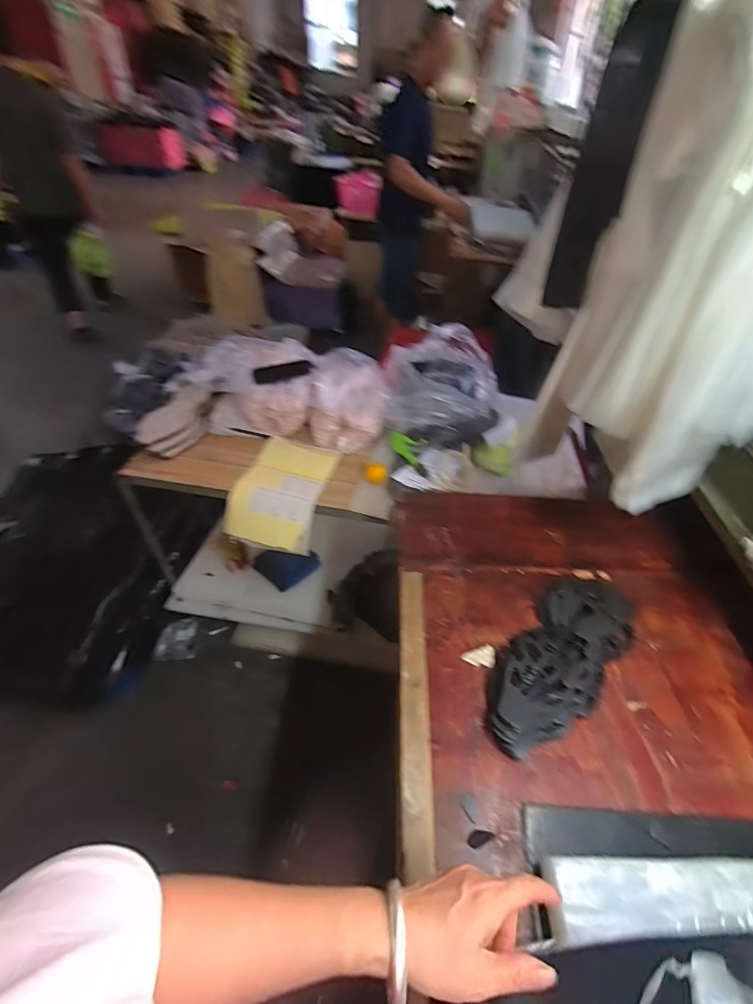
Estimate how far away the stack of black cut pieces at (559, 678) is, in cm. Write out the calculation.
Edges: (615, 586), (496, 744)
Physical span ≈ 27.8 cm
Span in pixels = √((615 - 496)² + (744 - 586)²) = 198 px
Focal length ≈ 450 px
Depth = focal length × physical span / span in pixels = 450 × 27.8 / 198 = 63.2 cm
